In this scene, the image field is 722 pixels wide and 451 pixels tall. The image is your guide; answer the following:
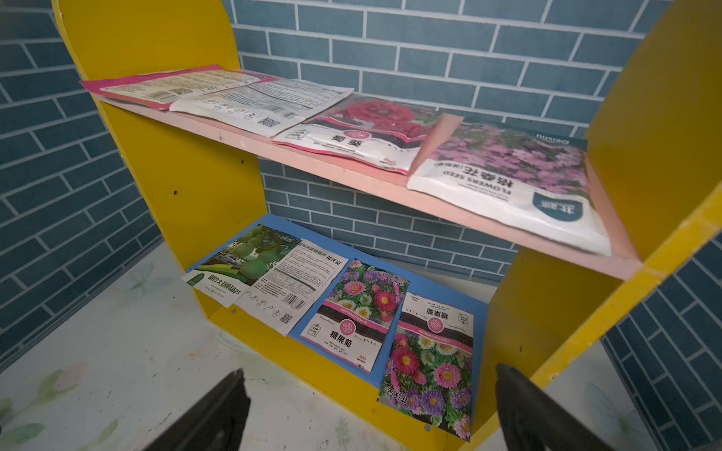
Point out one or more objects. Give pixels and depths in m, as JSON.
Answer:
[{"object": "shelf", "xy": [164, 38], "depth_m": 0.322}, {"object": "aster seed bag", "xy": [430, 367], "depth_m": 0.357}]

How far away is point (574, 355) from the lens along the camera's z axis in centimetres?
17.3

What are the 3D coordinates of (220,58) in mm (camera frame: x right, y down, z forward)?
(-222, -252, 391)

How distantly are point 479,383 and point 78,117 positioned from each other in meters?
0.88

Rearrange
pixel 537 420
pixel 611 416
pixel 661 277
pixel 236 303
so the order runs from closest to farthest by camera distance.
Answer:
1. pixel 537 420
2. pixel 661 277
3. pixel 236 303
4. pixel 611 416

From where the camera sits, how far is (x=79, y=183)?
550 millimetres

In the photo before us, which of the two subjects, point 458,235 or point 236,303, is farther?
point 458,235

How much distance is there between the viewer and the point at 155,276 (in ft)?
2.02

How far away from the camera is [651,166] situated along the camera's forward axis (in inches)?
5.98

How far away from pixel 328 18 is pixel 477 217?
0.49 meters

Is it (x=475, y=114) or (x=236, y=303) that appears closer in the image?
(x=236, y=303)

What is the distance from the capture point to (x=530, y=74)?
436 mm

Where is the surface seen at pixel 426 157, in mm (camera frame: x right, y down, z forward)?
(50, -57, 203)

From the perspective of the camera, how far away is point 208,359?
18.96 inches

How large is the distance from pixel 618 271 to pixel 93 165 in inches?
34.59

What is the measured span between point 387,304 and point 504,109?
0.40 meters

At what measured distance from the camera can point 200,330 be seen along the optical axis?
1.719ft

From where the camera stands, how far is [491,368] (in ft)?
1.02
